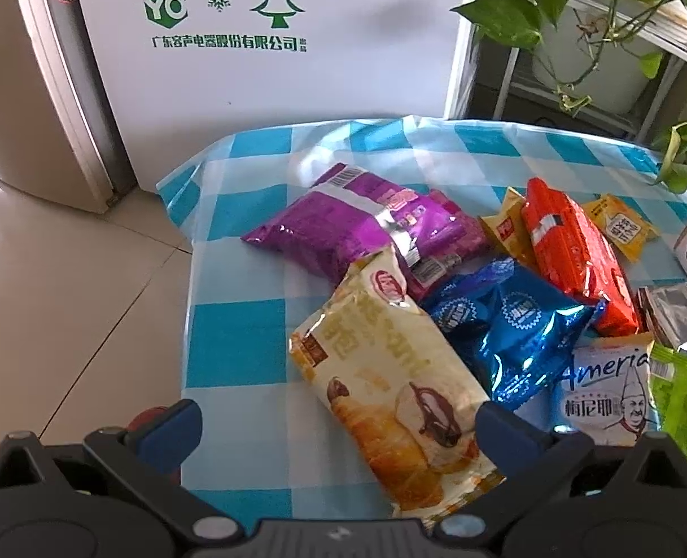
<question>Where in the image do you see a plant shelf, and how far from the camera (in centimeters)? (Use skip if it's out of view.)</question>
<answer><626, 11>, 26.6cm</answer>
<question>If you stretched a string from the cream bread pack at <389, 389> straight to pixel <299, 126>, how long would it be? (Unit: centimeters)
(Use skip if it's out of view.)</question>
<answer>about 31.1cm</answer>
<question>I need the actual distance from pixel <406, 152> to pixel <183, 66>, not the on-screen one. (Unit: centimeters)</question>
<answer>about 32.3cm</answer>
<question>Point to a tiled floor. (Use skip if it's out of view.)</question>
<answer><5, 293></answer>
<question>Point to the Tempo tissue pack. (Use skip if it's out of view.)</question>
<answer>skip</answer>
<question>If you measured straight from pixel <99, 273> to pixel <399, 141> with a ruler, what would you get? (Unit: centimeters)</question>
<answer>about 54.4cm</answer>
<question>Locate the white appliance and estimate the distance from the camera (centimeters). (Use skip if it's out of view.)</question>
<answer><276, 22>, 38.2cm</answer>
